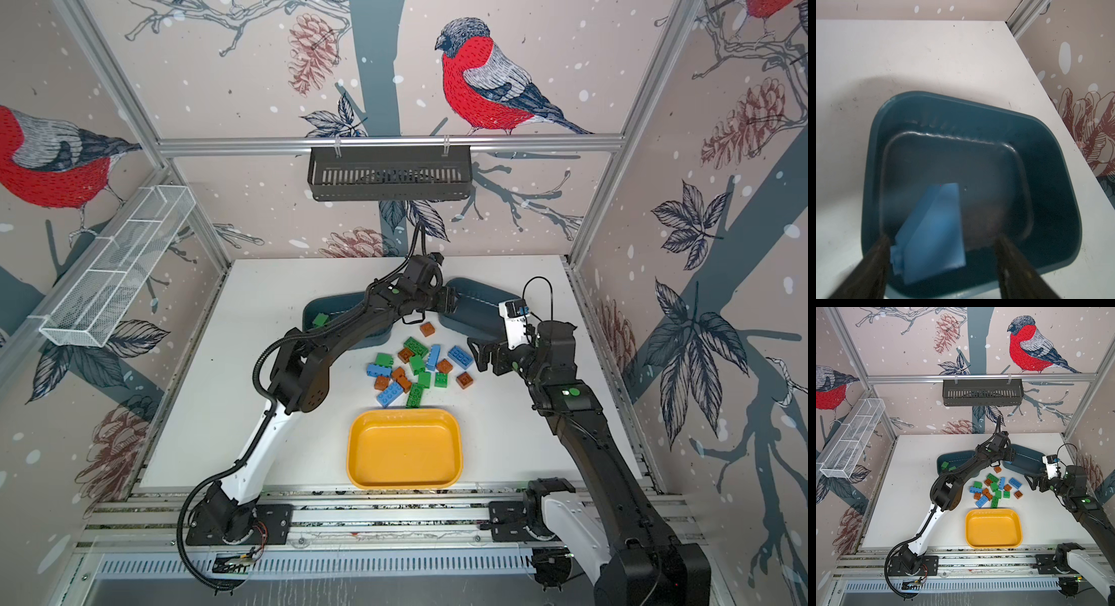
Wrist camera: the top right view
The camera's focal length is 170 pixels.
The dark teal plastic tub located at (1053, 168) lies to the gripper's right.
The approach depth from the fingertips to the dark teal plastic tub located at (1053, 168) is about 13.3 cm.
